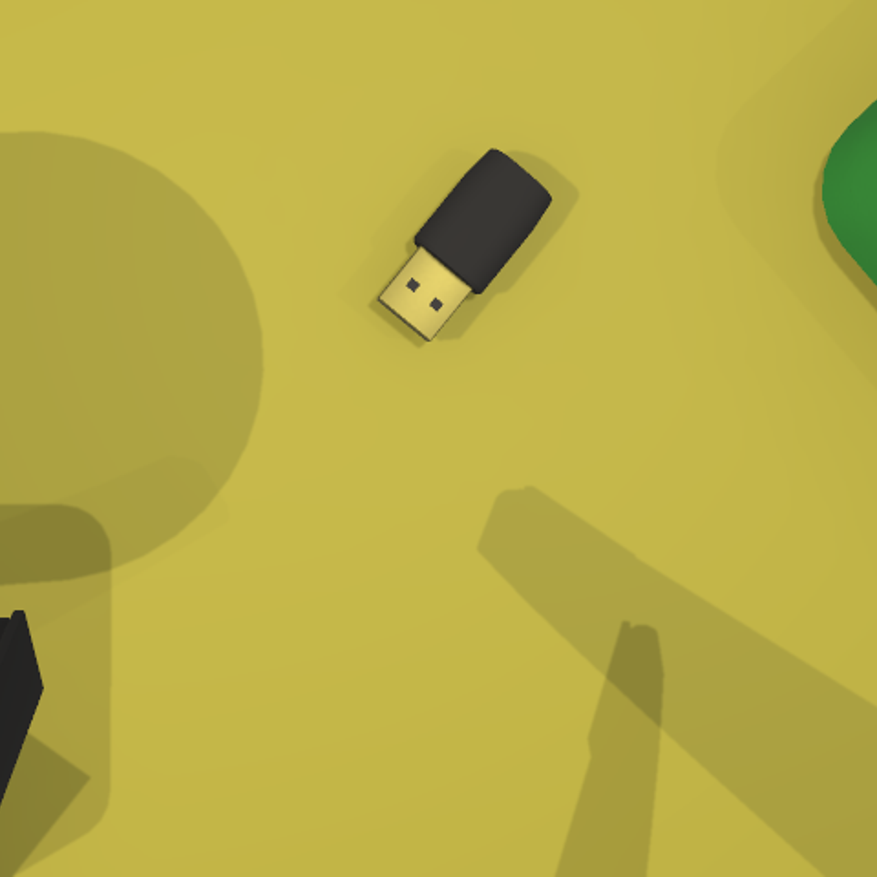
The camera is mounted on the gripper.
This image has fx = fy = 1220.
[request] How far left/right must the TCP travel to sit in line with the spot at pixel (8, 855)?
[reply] 83 mm left
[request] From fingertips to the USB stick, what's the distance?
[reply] approx. 93 mm
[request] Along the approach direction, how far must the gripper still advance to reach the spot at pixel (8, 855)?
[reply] approx. 41 mm
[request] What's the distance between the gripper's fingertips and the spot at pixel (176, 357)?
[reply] approx. 102 mm
